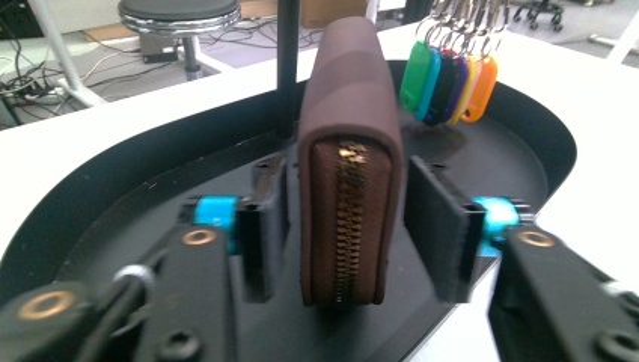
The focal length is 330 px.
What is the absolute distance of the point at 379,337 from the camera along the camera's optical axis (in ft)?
0.416

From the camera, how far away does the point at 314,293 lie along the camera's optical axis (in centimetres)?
11.2

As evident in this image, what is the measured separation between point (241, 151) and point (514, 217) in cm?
15.7

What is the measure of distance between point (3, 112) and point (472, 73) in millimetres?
1543

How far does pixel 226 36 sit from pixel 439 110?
7.110 feet

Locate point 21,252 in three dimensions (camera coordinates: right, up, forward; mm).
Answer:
(-105, -25, 114)

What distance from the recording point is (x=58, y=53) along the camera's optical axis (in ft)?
4.191

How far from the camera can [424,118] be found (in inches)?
8.59

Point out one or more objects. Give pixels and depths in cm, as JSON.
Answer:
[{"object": "pouch", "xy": [347, 162], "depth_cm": 7.8}]

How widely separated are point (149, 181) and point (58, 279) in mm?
61

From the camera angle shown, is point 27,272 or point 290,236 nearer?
point 27,272

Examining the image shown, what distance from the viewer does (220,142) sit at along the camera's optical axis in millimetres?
196

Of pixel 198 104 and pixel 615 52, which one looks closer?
pixel 198 104

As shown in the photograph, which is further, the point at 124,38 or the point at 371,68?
the point at 124,38

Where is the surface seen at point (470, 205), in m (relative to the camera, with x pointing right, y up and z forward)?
(0.037, -0.006, 0.079)

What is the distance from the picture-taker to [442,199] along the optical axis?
3.37 inches

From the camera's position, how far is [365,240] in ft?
0.297

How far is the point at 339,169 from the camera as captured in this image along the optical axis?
7.9 centimetres
